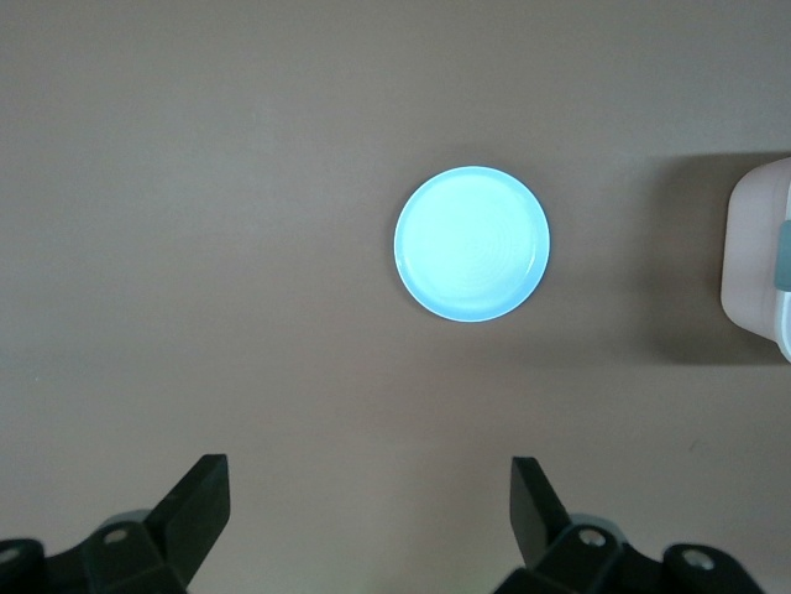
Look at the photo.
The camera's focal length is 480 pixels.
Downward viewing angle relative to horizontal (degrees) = 81
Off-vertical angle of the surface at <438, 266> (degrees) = 89
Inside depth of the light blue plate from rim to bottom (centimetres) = 1.1
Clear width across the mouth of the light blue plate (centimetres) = 17.0
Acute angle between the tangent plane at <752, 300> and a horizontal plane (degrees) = 80
